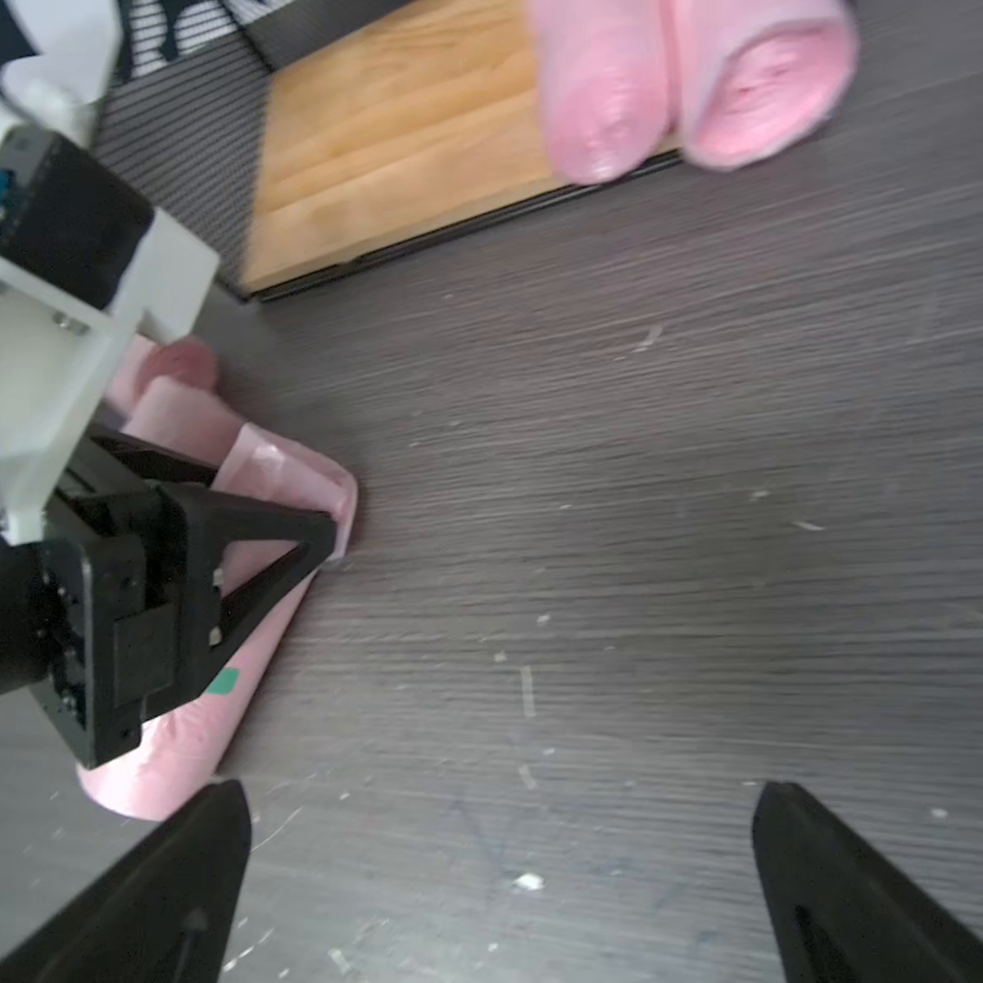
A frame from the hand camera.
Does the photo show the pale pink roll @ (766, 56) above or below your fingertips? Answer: above
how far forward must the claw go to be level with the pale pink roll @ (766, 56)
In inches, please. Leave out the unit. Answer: 6.1
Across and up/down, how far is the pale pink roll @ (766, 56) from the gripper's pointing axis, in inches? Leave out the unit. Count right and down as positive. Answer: 3.2, -5.0
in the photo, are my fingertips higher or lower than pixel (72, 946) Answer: higher
